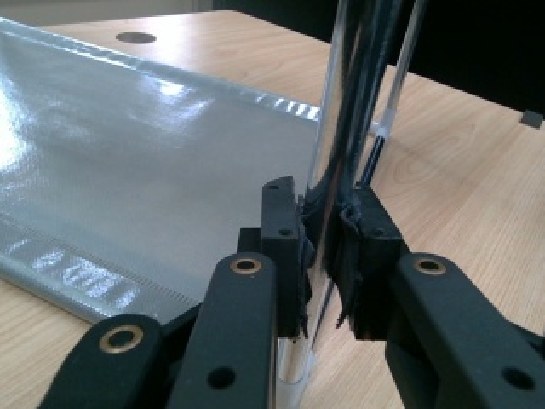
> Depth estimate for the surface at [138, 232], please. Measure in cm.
20.5 centimeters
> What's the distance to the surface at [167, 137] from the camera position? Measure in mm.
289 millimeters
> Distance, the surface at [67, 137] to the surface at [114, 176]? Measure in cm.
6.3 centimeters
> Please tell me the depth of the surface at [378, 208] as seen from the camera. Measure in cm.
8.8 centimeters
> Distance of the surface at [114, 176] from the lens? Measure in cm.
24.3 centimeters
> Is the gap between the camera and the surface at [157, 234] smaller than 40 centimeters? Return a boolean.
True
